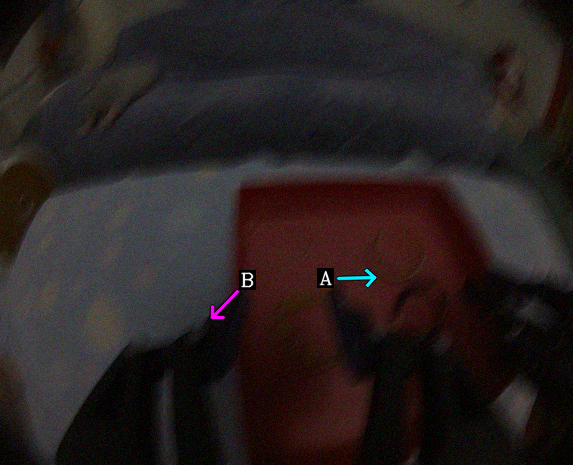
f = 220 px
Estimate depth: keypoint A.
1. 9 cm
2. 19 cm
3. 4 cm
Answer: 2.
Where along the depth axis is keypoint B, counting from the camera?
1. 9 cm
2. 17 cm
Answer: 1.
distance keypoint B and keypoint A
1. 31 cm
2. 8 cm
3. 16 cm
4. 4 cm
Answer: 3.
